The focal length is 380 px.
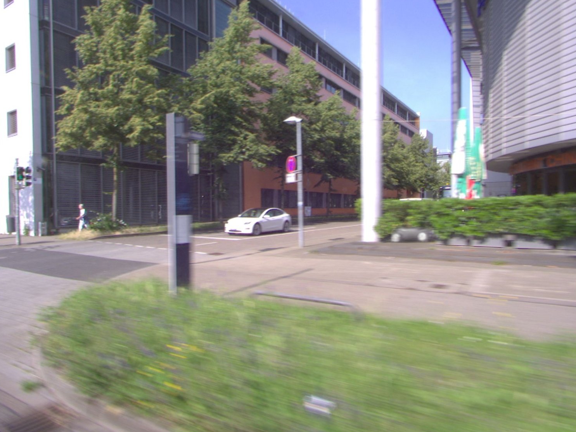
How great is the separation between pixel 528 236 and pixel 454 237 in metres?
1.71

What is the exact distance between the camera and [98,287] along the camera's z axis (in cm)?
636

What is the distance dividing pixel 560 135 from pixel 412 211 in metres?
8.66

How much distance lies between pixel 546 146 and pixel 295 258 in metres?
12.4

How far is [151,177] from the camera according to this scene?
85.1 feet

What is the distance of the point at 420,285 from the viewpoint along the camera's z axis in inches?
269

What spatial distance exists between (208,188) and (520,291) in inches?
889

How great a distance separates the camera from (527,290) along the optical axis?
6.34m

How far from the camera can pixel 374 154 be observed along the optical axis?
12074 mm

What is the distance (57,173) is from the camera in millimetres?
20711

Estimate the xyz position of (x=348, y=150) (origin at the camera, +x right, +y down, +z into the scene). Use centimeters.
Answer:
(682, -707, 4310)

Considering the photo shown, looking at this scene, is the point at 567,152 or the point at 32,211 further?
the point at 32,211

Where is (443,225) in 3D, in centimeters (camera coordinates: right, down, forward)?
(424, 24, 1056)

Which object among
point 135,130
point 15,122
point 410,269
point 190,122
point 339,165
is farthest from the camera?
point 339,165

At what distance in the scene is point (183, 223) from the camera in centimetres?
571

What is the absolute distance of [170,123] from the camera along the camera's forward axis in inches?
215

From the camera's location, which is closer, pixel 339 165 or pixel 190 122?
pixel 190 122

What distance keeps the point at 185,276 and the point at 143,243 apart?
36.5ft

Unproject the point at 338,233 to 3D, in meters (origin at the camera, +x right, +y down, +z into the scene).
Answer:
(2.91, 0.97, 21.95)

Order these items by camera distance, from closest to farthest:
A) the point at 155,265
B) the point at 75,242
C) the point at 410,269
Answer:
1. the point at 410,269
2. the point at 155,265
3. the point at 75,242

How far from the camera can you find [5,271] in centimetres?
941

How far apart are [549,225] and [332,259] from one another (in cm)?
522

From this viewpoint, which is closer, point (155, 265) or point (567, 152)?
point (155, 265)
